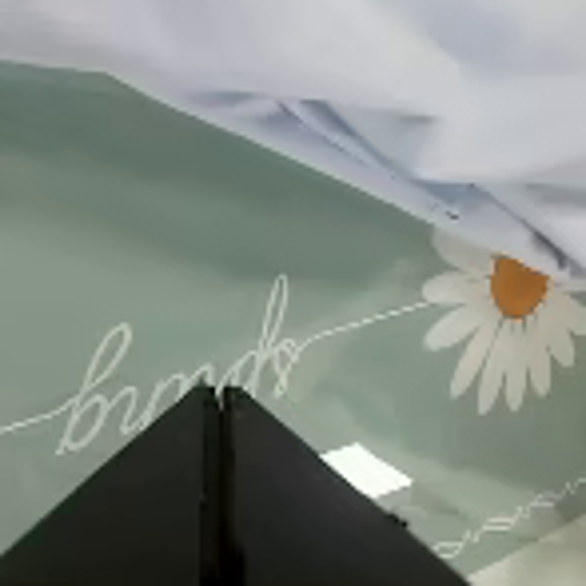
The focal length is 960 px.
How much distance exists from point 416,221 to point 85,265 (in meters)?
0.142

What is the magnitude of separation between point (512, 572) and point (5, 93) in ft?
1.053

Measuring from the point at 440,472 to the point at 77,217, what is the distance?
0.203 m

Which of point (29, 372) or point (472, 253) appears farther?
point (472, 253)

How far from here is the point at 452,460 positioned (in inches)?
16.28

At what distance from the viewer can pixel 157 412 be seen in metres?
0.316

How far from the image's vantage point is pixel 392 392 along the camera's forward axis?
38.4cm

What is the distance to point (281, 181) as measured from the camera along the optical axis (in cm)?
33.3

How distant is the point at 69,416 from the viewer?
29.6 cm

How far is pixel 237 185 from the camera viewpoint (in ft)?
1.055

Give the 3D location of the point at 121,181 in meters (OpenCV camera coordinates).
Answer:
(-0.053, -0.035, 0.295)

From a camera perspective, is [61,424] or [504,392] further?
[504,392]

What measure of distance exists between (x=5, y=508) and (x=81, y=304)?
66 mm

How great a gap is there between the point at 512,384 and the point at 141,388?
0.189 m

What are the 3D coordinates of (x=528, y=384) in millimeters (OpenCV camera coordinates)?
(105, 41, 438)

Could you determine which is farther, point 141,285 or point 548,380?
point 548,380

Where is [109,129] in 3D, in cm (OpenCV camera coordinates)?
(-5.6, -5.0, 28.9)

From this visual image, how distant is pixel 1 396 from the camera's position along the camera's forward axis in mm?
281

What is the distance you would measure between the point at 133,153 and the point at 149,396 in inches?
3.13

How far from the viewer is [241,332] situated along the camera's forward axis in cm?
33.2

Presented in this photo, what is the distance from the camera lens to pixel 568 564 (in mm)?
483
